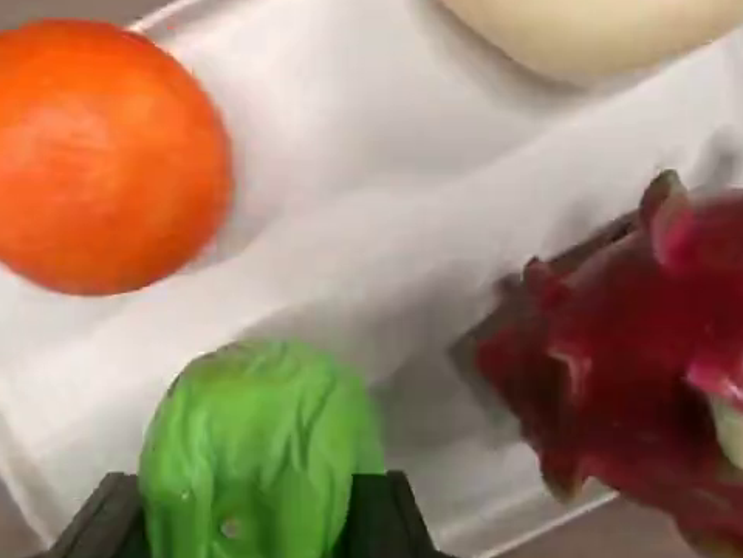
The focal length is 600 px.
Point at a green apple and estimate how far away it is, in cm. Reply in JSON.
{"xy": [254, 482], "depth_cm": 12.0}
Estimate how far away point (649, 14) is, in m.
0.14
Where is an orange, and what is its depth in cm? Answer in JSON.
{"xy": [87, 155], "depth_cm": 13.4}
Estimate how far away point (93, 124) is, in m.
0.13
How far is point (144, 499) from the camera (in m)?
0.12
